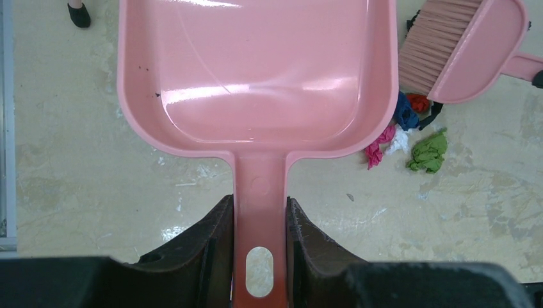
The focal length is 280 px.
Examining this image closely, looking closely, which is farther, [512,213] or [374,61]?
[512,213]

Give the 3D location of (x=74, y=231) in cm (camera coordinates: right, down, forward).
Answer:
(-25.8, 9.6, 34.9)

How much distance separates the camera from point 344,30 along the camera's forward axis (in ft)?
0.527

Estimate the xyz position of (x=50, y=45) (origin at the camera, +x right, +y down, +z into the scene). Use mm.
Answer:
(-281, -138, 338)

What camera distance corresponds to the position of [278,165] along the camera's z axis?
0.133 m

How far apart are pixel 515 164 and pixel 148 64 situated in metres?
0.521

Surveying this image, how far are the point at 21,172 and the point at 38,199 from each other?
3.8 centimetres

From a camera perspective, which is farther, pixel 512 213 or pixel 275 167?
pixel 512 213

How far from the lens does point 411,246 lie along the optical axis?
40.5 centimetres

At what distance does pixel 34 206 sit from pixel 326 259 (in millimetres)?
419

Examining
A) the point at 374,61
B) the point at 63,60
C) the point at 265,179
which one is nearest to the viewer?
the point at 265,179

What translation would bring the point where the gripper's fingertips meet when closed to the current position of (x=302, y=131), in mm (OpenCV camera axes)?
(24, -39, 16)

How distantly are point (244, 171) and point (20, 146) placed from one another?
367 mm

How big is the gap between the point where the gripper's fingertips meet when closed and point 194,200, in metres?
0.241

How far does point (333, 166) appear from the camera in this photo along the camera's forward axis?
0.386m

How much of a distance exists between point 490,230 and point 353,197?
22.9 cm

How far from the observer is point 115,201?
35.3 cm

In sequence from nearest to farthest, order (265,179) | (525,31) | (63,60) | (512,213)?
1. (265,179)
2. (525,31)
3. (63,60)
4. (512,213)

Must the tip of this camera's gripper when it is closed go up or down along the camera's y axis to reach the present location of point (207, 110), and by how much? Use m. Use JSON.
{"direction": "up", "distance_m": 0.051}

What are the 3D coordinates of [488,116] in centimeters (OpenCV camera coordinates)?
(32.3, -6.1, 41.3)

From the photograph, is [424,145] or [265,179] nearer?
[265,179]

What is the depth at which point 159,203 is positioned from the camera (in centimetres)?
36.0

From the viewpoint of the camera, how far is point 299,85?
0.163 meters

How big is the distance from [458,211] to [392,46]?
37.4cm

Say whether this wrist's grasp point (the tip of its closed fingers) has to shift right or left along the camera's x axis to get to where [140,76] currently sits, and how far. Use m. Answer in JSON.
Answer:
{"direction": "left", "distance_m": 0.063}

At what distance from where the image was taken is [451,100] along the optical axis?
31.1 centimetres

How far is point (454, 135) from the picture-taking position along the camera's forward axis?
1.337 feet
